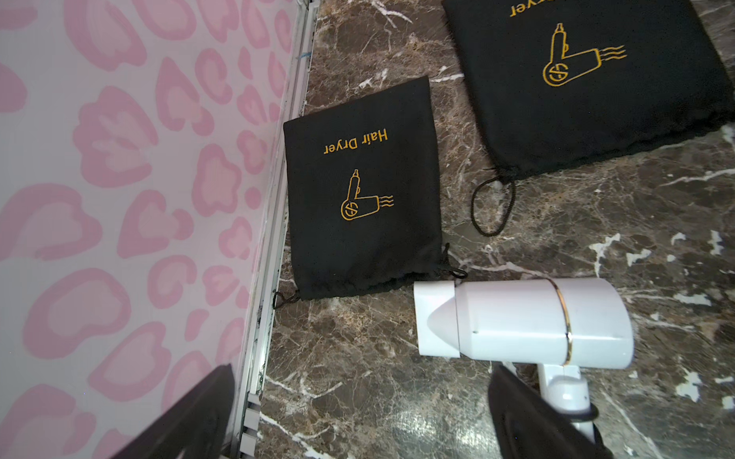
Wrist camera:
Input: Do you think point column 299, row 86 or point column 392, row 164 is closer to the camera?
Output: point column 392, row 164
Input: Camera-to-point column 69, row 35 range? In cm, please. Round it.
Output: 21
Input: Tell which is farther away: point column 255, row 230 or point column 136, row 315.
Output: point column 255, row 230
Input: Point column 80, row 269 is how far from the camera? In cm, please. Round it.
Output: 22
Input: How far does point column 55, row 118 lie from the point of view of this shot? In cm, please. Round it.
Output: 20
